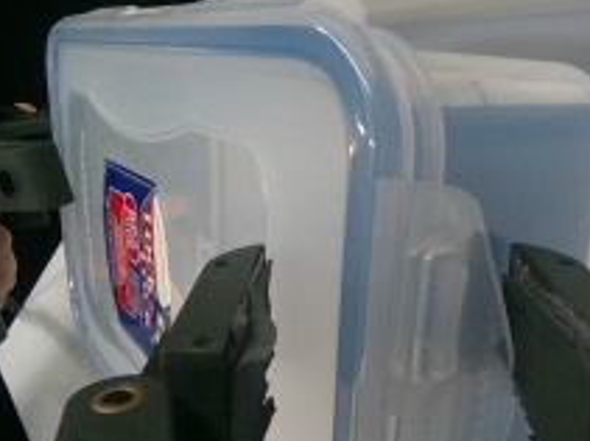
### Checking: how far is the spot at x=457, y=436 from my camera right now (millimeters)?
91 millimeters

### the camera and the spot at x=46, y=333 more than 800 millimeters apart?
no

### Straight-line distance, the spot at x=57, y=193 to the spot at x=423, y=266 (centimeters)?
17.6 centimeters

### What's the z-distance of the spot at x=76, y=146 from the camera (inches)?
9.4 inches

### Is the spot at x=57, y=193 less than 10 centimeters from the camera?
no

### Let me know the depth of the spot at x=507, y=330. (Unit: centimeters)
9.2 centimeters

